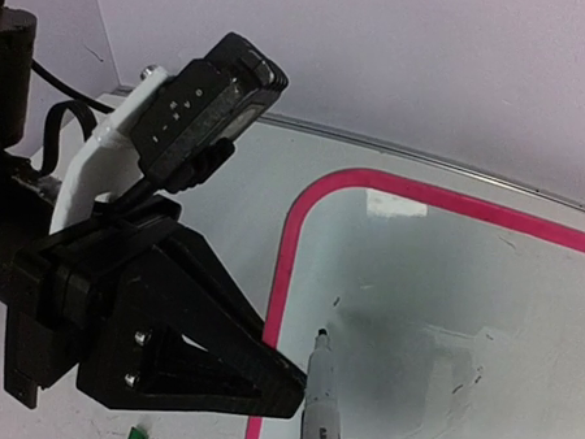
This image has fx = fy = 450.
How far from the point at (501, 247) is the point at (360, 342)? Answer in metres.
0.06 metres or so.
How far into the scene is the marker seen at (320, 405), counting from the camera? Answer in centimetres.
It's roughly 11 centimetres from the lens.
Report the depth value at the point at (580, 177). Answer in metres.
It's 0.47 metres away.
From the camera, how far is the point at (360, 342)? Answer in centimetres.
About 15 centimetres.
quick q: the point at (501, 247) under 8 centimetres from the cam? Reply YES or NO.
NO.
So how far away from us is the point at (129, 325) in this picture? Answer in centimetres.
Estimated at 15 centimetres.
